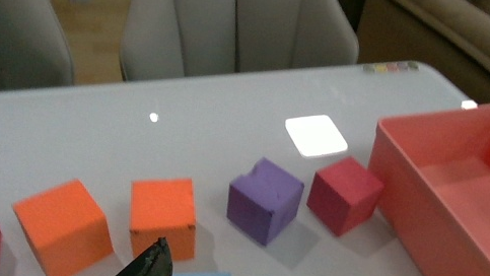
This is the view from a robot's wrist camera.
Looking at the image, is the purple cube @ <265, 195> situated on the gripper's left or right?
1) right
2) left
2
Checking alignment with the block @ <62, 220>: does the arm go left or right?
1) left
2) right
1
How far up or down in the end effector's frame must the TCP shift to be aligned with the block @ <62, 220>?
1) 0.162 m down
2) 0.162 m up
1
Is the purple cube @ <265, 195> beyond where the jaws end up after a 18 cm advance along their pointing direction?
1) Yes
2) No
1
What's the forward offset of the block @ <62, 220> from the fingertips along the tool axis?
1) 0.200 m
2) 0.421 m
1
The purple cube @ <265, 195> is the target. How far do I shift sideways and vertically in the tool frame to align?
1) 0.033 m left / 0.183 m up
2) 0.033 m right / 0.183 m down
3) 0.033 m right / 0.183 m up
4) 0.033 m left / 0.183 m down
4
